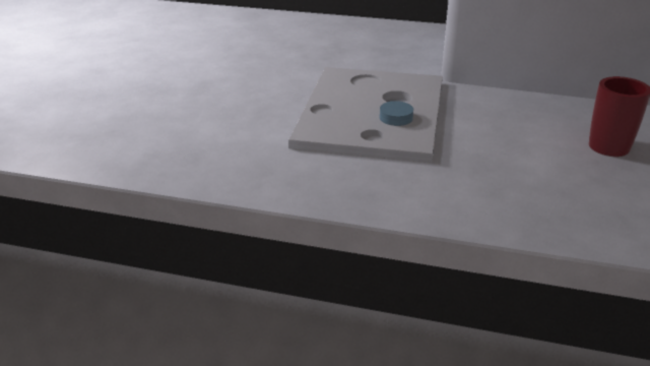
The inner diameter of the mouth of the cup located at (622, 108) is 3.7 centimetres.
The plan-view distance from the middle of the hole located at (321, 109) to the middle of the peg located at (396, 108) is 8.0 centimetres.
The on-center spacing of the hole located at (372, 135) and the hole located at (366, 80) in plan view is 12.9 centimetres.
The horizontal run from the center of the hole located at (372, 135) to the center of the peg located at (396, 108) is 4.5 centimetres.
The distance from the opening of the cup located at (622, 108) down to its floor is 5.6 centimetres.
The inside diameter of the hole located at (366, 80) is 3.6 centimetres.
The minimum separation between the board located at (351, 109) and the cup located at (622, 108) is 14.8 centimetres.
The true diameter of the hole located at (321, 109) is 2.5 centimetres.
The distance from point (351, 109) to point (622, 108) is 26.2 centimetres.
